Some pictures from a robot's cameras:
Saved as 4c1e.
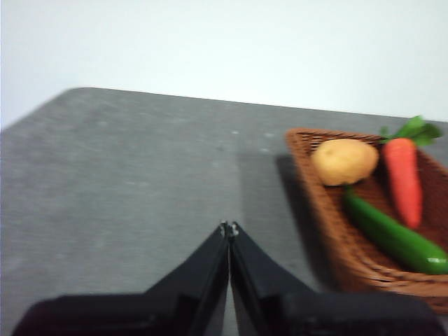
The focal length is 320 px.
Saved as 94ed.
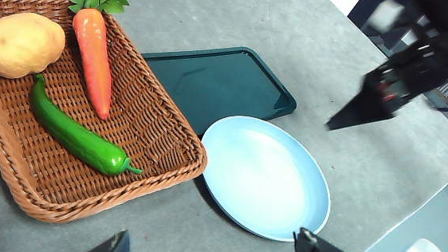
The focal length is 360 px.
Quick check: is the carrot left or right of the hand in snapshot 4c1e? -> right
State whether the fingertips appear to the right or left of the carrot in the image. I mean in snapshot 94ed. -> right
